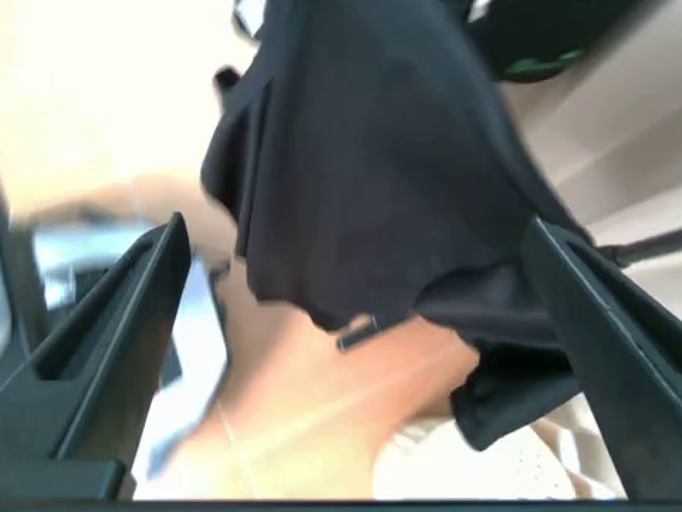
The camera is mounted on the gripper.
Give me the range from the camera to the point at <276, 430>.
46.8 inches

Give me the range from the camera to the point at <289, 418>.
47.1 inches

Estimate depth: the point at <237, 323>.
47.9 inches

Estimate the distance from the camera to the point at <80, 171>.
43.0 inches

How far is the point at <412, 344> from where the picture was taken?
50.5 inches

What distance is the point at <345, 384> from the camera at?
48.6 inches

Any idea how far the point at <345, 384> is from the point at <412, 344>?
8.5 inches

